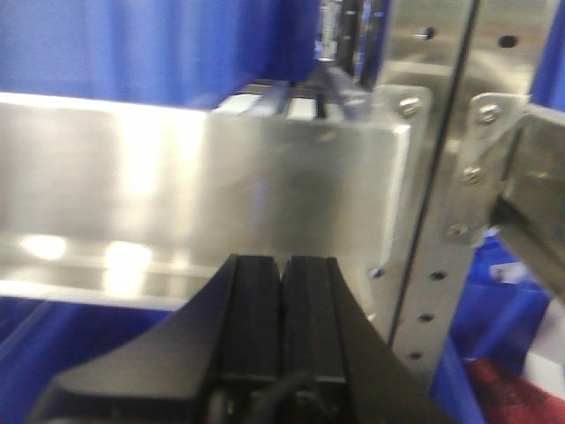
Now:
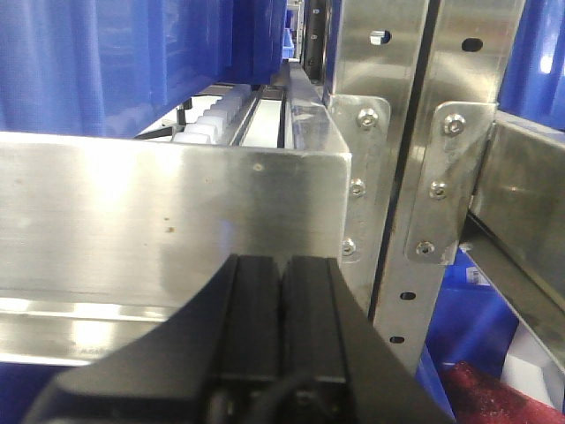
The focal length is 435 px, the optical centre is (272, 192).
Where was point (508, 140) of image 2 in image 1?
[538, 128]
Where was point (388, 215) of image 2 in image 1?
[423, 199]
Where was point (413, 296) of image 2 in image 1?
[443, 276]
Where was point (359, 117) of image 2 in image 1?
[401, 105]
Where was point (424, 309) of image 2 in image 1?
[453, 290]
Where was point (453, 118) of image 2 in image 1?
[488, 108]
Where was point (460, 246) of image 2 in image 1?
[490, 229]
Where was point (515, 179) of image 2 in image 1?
[544, 164]
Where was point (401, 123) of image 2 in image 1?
[439, 112]
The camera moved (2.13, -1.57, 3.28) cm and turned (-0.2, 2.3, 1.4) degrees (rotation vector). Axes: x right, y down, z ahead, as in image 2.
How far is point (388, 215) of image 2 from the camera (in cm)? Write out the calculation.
Match in image 1: (423, 199)
Lens distortion: small
Without the rotation = (423, 199) rotated by (0.2, -2.3, -1.4) degrees = (404, 194)
Disparity in y = 194 - 215 = -21 px
Pixels from centre = 194 - 192 = 2 px
Depth = (focal length * move down - pixels from centre * move ahead) / disparity = (435 * (-1.57) - 2 * 3.28) / (-21) = (-682.95 - 6.56) / (-21) = -689.51 / (-21) = 32.8 cm
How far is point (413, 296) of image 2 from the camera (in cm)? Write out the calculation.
Match in image 1: (443, 276)
Lens distortion: small
Without the rotation = (443, 276) rotated by (0.2, -2.3, -1.4) degrees = (425, 269)
Disparity in y = 269 - 296 = -27 px
Pixels from centre = 269 - 192 = 77 px
Depth = (focal length * move down - pixels from centre * move ahead) / disparity = (435 * (-1.57) - 77 * 3.28) / (-27) = (-682.95 - 252.56) / (-27) = -935.51 / (-27) = 34.6 cm
